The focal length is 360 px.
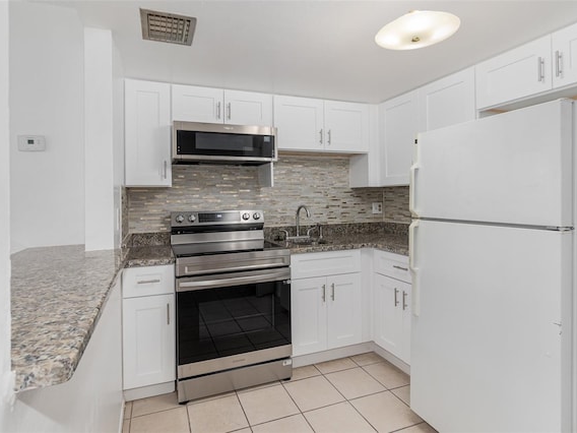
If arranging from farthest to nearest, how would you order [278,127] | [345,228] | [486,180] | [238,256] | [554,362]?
1. [345,228]
2. [278,127]
3. [238,256]
4. [486,180]
5. [554,362]

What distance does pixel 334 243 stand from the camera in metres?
2.89

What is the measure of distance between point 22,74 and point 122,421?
6.53 feet

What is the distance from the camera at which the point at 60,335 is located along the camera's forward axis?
761 mm

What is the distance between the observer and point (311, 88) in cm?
280

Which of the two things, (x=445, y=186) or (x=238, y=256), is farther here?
(x=238, y=256)

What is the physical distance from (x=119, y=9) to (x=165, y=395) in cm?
224

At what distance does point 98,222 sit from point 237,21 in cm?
127

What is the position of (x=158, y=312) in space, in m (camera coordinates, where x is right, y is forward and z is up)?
(-0.82, 2.31, -0.61)

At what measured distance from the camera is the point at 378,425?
6.59 ft

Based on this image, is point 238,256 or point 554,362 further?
point 238,256

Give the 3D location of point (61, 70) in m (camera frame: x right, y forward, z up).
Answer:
(-1.24, 2.00, 0.80)

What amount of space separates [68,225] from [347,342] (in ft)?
6.91

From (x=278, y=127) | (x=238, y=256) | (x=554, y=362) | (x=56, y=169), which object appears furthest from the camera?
(x=278, y=127)

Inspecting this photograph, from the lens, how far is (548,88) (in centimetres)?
188

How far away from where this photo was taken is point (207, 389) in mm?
2327

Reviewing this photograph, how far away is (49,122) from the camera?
199 centimetres

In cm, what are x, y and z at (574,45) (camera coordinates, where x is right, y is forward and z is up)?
(142, 176, 85)

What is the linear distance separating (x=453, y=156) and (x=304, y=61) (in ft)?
3.71

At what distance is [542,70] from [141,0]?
6.70 feet

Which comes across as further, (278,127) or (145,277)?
(278,127)

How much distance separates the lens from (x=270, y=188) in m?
3.20

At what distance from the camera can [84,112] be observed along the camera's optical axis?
1.94 meters
